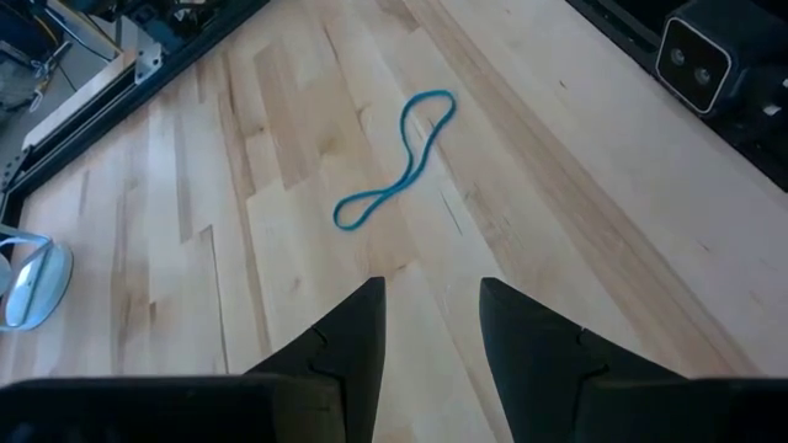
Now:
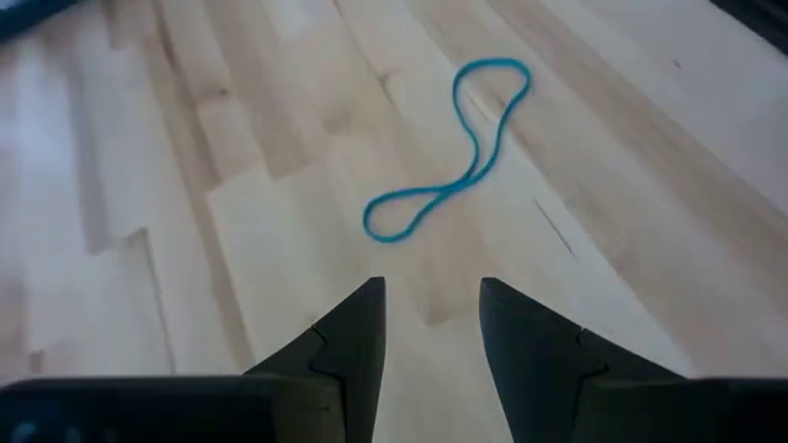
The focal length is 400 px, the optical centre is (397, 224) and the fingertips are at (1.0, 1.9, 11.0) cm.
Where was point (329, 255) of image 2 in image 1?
[312, 240]
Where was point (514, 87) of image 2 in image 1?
[442, 111]
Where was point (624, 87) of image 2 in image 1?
[519, 105]
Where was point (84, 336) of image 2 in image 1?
[175, 297]
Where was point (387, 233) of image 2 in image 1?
[347, 223]
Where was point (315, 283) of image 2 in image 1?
[302, 260]
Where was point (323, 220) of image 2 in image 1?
[310, 216]
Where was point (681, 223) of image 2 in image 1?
[540, 209]
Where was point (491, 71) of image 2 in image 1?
[430, 100]
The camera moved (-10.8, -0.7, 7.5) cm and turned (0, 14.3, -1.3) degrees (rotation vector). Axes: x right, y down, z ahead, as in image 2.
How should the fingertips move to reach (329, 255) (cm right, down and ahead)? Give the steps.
Match in image 1: (312, 240)
Lens distortion: small
With the camera's turn undone = (312, 240) rotated by (0, -14.3, 1.3) degrees = (199, 238)
Parallax in x = 199 − 329 = -130 px
Pixels from centre = 199 − 397 = -198 px
Depth = (focal length × move right − pixels from centre × move ahead) / parallax = (400 × (-10.8) − (-198) × 7.5) / (-130) = (-4320 − (-1485)) / (-130) = -2835 / (-130) = 21.8 cm
Right of the camera = (x − centre x) × depth / focal length = (329 − 397) × 21.8 / 400 = -3.7 cm
Down from the camera = (y − centre y) × depth / focal length = (255 − 224) × 21.8 / 400 = 1.7 cm
From the fingertips = (right, down, depth) − fingertips = (-3.7, 1.7, 21.8) − (1.0, 1.9, 11.0) = (-4.7, -0.2, 10.8) cm
Between the fingers? no
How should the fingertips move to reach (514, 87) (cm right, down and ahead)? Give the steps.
Match in image 1: (442, 111)
Lens distortion: small
With the camera's turn undone = (442, 111) rotated by (0, -14.3, 1.3) degrees = (344, 111)
Parallax in x = 344 − 514 = -170 px
Pixels from centre = 344 − 397 = -53 px
Depth = (focal length × move right − pixels from centre × move ahead) / parallax = (400 × (-10.8) − (-53) × 7.5) / (-170) = (-4320 − (-397.5)) / (-170) = -3922.5 / (-170) = 23.1 cm
Right of the camera = (x − centre x) × depth / focal length = (514 − 397) × 23.1 / 400 = 6.8 cm
Down from the camera = (y − centre y) × depth / focal length = (87 − 224) × 23.1 / 400 = -7.9 cm
From the fingertips = (right, down, depth) − fingertips = (6.8, -7.9, 23.1) − (1.0, 1.9, 11.0) = (5.8, -9.8, 12.1) cm
Between the fingers? no
